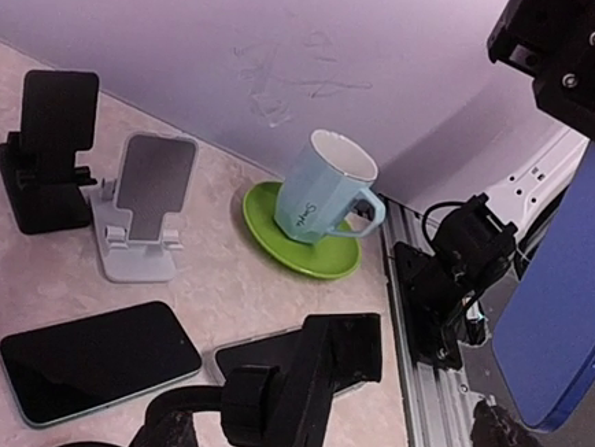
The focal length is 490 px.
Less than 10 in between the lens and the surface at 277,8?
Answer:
no
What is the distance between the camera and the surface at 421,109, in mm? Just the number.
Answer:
664
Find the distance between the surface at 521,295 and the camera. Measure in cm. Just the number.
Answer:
17.7
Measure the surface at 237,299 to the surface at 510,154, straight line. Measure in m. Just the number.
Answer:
0.494
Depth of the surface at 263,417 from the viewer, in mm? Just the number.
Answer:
129
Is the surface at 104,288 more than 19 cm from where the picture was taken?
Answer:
yes
